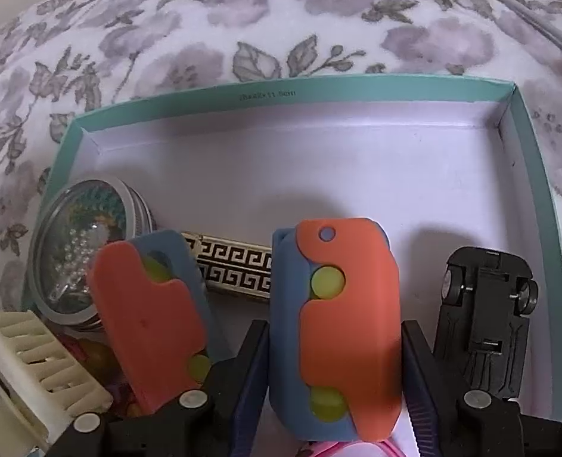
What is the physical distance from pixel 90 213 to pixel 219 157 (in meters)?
0.068

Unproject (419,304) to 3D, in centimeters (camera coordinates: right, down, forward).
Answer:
(5.4, 3.0, 13.6)

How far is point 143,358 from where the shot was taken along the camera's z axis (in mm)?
110

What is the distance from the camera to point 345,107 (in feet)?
0.532

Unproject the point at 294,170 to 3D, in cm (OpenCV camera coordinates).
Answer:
(0.6, -2.7, 16.7)

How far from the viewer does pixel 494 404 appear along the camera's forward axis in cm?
6.6

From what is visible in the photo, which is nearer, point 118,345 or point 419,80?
point 118,345

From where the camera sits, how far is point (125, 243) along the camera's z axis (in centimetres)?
11.1

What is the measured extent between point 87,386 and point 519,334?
14.8cm

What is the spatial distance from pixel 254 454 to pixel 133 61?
249 mm

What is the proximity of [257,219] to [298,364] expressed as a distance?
0.075 meters

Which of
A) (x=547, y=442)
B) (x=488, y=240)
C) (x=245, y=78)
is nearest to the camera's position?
(x=547, y=442)

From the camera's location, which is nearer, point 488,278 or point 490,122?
point 488,278

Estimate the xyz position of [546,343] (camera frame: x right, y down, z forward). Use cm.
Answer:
(9.8, 4.4, 10.6)

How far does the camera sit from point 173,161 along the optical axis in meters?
0.184

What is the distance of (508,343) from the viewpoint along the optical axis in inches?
3.96

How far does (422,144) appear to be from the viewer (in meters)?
0.159

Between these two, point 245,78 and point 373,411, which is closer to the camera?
point 373,411

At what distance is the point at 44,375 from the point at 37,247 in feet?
0.250

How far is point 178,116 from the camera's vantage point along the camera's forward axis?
0.176 m

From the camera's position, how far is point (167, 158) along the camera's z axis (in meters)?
0.185

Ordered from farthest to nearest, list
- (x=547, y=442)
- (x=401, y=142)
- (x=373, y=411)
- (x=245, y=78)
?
1. (x=245, y=78)
2. (x=401, y=142)
3. (x=373, y=411)
4. (x=547, y=442)

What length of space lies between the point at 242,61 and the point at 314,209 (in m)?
0.110
